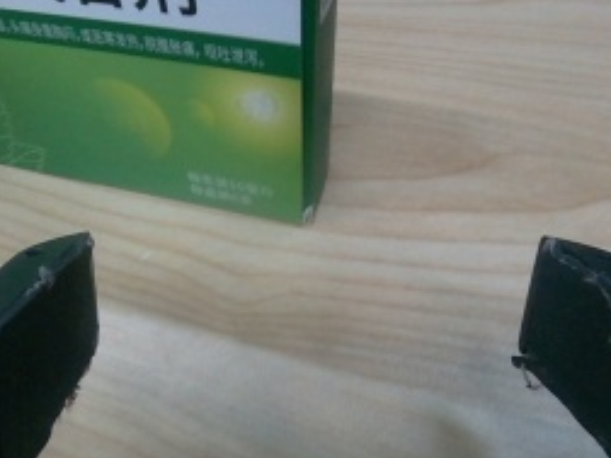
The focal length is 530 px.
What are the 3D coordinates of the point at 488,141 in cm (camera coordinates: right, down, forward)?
(5.9, -2.8, 17.7)

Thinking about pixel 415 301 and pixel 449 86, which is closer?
pixel 415 301

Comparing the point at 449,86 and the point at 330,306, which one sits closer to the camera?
the point at 330,306

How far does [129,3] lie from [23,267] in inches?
2.59

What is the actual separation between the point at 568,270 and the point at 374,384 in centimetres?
5.5

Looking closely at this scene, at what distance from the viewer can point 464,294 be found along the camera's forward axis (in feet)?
0.46

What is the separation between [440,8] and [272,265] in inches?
5.87

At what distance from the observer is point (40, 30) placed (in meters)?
0.12

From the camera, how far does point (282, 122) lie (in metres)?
0.13

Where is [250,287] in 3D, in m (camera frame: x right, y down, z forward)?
(-0.015, 0.016, 0.140)

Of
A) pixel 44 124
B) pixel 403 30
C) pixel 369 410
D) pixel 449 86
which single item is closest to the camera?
pixel 369 410

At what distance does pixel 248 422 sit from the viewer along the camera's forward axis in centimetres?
11.7

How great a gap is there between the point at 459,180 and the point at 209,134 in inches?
3.07

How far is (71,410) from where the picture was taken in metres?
0.12

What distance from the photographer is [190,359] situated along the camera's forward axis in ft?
0.41

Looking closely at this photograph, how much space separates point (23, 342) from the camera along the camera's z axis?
0.07 metres

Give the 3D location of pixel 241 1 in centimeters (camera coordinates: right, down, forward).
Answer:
(-1.3, -4.6, 10.6)

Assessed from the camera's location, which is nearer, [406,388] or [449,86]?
[406,388]

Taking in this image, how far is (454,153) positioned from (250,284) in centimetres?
8.0

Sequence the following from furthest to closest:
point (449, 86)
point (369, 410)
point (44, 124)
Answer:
point (449, 86)
point (44, 124)
point (369, 410)

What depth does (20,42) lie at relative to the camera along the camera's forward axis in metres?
0.13

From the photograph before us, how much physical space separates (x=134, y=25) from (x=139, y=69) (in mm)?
11

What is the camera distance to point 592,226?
0.15 m
